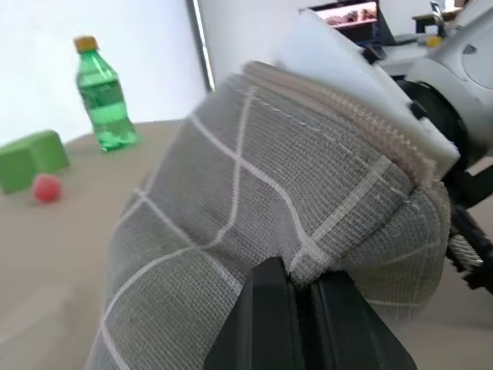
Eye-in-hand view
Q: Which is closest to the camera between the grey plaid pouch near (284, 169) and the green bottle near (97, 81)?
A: The grey plaid pouch.
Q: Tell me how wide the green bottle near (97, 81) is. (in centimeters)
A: 6.2 cm, roughly.
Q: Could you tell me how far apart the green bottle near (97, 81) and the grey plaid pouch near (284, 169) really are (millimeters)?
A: roughly 621 mm
